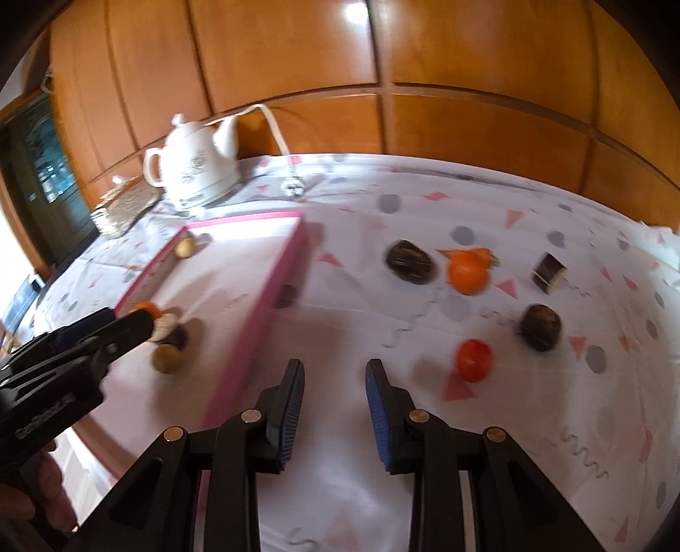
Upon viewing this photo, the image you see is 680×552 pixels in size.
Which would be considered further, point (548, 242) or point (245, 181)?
point (245, 181)

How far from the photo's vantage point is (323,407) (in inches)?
6.30

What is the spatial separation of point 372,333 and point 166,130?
744mm

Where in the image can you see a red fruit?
(474, 361)

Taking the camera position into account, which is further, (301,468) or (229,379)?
(229,379)

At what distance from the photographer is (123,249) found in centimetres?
40.5

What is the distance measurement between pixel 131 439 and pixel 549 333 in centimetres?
35.0

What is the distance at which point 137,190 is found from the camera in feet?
1.586

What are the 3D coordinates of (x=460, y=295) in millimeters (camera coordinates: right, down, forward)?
(114, -1, 217)

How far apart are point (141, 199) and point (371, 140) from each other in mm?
567

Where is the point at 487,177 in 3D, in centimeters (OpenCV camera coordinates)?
(25.7, -19.9, 34.9)

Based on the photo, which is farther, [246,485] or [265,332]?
[265,332]

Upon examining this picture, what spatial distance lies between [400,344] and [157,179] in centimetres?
56.8

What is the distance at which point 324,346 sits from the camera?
0.193m

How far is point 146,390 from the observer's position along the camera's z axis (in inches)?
6.89

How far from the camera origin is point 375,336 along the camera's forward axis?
19.5 cm

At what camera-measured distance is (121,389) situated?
177mm

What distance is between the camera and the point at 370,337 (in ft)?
0.638
